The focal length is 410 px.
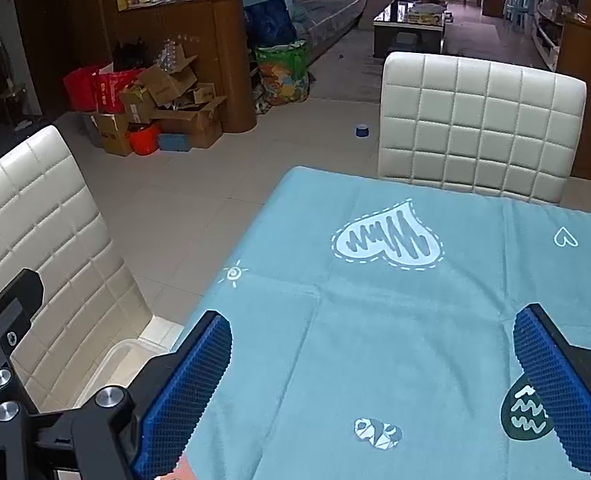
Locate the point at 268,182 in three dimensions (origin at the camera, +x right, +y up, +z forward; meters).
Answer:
(-0.140, 0.291, 2.073)

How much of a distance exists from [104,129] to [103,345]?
80.83 inches

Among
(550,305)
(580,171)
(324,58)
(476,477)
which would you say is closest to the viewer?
(476,477)

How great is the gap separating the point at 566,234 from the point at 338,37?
3761 mm

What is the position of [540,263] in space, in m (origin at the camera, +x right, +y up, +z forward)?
(0.360, -0.043, 0.528)

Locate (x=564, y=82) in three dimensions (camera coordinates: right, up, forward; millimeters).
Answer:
(478, 282, 576)

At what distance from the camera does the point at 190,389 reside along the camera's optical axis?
9.7cm

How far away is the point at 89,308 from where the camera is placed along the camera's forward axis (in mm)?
741

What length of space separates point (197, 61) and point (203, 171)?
67.8 cm

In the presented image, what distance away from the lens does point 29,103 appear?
3105 mm

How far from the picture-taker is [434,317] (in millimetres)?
494

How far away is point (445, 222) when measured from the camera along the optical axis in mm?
619

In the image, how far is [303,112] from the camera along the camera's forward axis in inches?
103.97

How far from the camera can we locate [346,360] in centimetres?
46.7

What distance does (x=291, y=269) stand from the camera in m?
0.585

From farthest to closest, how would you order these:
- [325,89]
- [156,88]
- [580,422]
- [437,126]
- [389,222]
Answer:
[325,89]
[156,88]
[437,126]
[389,222]
[580,422]

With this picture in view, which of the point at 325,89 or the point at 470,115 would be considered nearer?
the point at 470,115

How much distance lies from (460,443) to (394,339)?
0.508 ft

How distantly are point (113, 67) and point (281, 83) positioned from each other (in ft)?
3.793

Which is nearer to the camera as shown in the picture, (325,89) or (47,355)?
(47,355)

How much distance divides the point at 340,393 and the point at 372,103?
253.7cm

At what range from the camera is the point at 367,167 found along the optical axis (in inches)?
82.45
